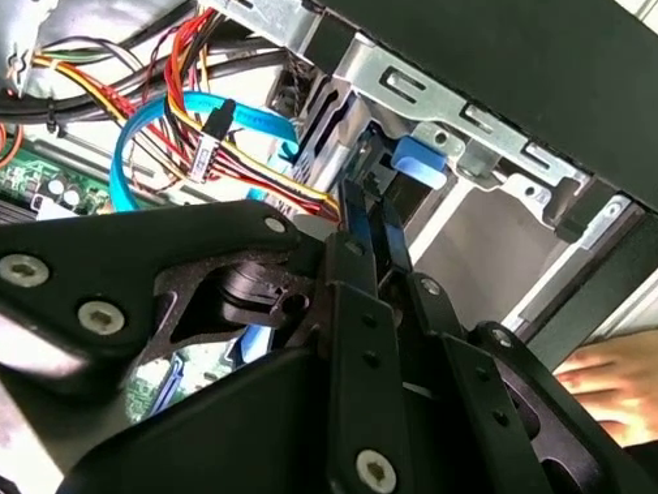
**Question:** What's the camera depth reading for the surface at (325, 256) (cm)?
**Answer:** 11.9 cm.

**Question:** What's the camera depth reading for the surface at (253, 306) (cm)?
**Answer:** 11.3 cm.

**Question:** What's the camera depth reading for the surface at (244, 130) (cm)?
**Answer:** 29.6 cm.

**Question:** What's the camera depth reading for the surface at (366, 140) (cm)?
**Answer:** 16.4 cm.

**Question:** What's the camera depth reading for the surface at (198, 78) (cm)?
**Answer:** 22.0 cm.

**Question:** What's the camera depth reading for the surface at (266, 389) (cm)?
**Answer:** 7.9 cm.

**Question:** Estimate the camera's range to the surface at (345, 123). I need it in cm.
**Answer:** 18.0 cm.

